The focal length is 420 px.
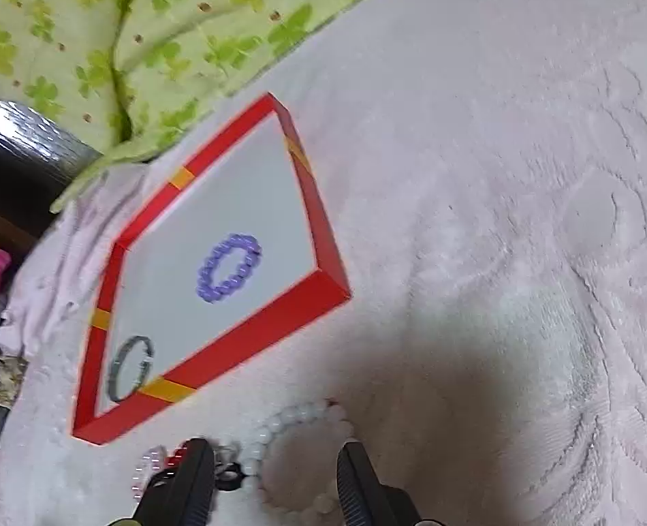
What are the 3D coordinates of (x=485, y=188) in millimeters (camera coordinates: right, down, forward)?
(90, -44, 218)

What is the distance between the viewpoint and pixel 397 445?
0.535 ft

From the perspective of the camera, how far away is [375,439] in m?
0.171

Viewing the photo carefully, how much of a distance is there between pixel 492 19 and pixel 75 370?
58.2 cm

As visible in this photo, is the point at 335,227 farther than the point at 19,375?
No

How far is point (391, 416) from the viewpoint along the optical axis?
0.173m

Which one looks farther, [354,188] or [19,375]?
[19,375]

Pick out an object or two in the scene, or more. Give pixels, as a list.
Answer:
- purple bracelet [230, 268]
- white bracelet [297, 454]
- grey bangle [130, 369]

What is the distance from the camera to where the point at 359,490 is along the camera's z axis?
86 mm

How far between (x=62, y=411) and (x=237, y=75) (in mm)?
551

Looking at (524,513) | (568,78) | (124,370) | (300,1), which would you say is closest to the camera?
(524,513)

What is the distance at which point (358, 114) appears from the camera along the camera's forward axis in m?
0.337

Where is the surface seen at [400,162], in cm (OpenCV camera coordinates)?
(5.2, -6.8, 27.1)

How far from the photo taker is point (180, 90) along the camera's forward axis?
71.6cm

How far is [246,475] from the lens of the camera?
0.198 metres

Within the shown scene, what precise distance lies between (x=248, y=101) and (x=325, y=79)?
0.155 m

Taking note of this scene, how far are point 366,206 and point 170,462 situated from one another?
0.208 metres

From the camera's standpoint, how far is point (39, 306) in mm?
623
